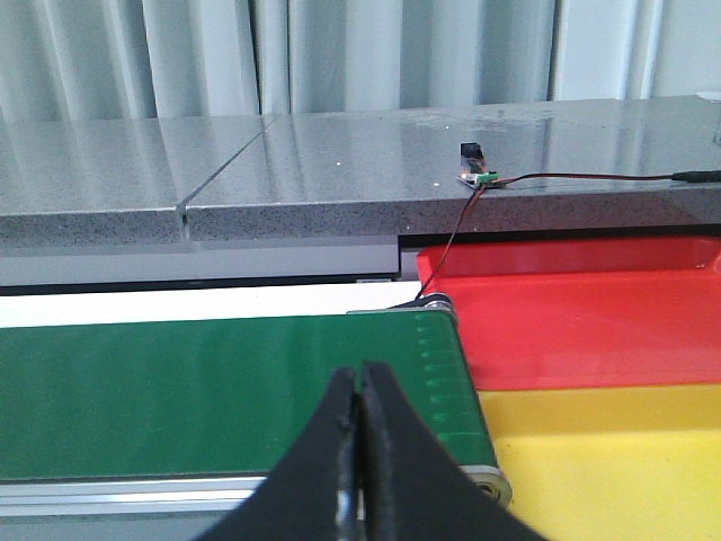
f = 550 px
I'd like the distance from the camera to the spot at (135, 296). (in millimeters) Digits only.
605
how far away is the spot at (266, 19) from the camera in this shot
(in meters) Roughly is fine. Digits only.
1.10
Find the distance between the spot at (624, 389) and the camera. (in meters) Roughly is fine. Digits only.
0.37
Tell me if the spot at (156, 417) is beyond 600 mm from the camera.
no
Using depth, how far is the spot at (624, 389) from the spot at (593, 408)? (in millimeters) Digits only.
24
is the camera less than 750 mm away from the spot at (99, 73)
no
